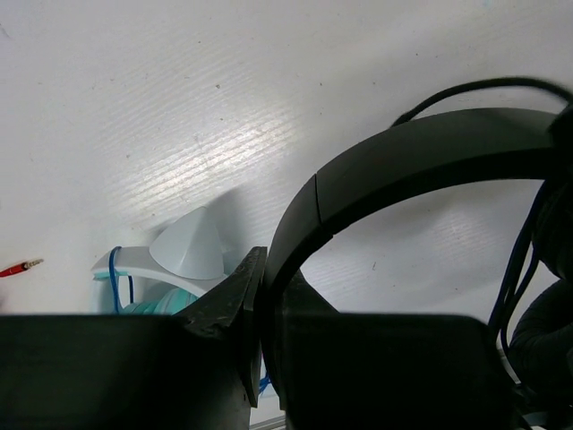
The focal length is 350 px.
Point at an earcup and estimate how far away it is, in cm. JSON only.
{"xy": [540, 357], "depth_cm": 13.3}
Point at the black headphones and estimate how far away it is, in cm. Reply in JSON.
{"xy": [428, 154], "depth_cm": 7.5}
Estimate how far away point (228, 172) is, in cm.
26.6
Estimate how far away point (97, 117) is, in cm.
26.1
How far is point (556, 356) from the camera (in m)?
0.13
